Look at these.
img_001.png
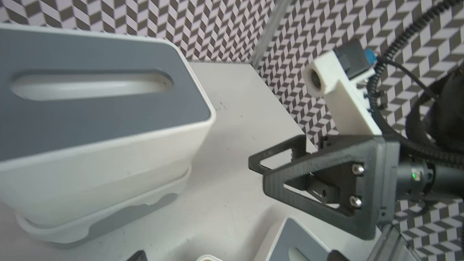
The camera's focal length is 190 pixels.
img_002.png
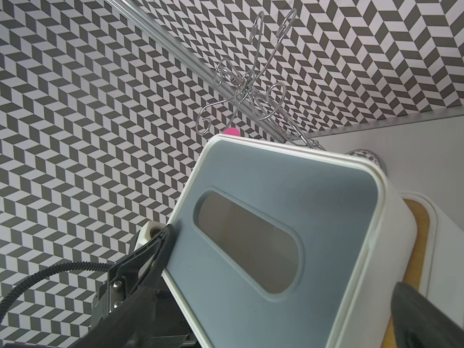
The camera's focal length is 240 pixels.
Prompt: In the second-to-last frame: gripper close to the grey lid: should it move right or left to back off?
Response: right

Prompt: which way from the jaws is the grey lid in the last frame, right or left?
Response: right

